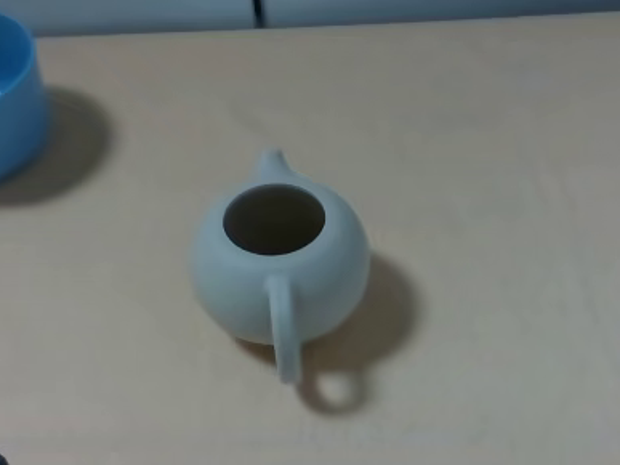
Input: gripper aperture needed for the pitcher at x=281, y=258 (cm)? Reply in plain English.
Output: The pitcher at x=281, y=258 has a width of 8.0cm.
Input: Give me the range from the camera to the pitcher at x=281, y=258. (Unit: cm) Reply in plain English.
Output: The estimated depth of the pitcher at x=281, y=258 from the camera is 43.6cm.
